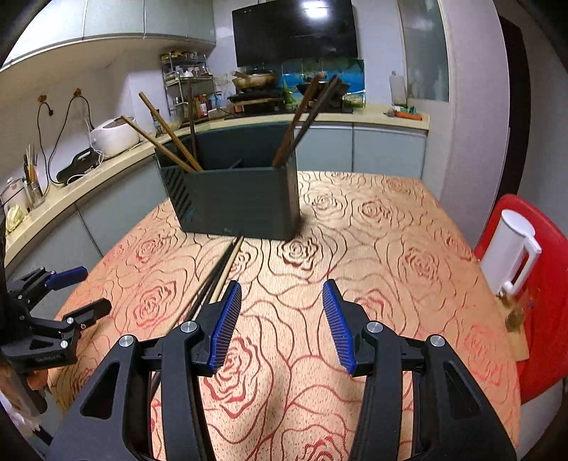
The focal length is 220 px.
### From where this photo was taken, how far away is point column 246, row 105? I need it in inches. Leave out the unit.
46.7

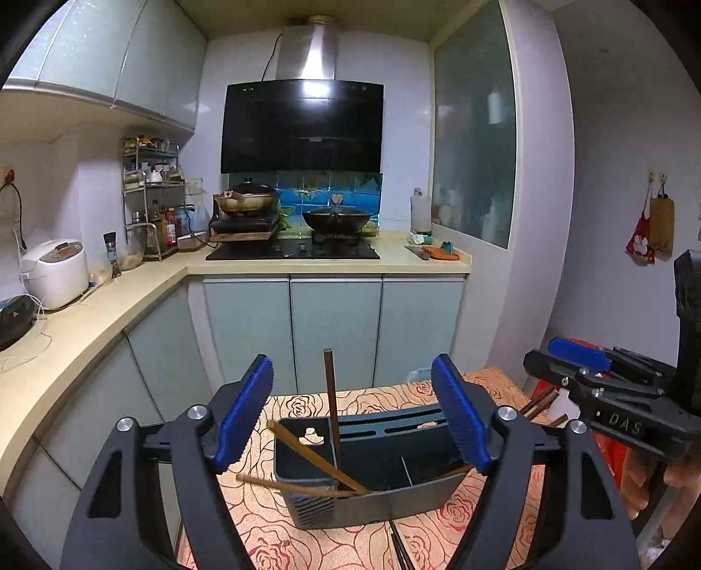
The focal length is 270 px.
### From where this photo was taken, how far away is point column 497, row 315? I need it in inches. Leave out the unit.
35.1

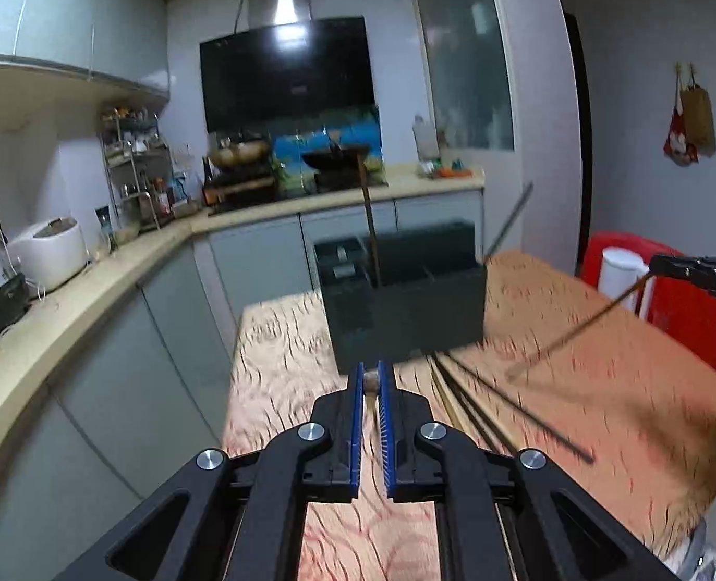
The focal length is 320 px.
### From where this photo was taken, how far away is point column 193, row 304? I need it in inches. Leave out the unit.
42.6

